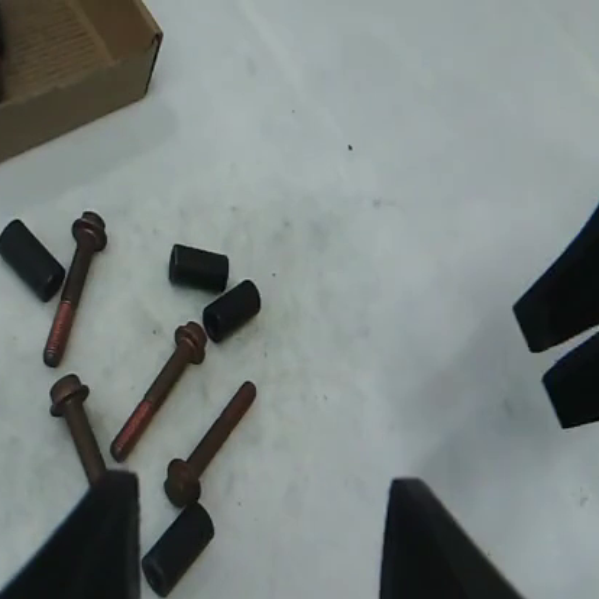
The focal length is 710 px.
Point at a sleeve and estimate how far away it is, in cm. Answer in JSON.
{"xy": [177, 547], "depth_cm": 27.9}
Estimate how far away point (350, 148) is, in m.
0.431
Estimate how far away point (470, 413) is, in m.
0.375
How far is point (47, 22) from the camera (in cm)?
36.2
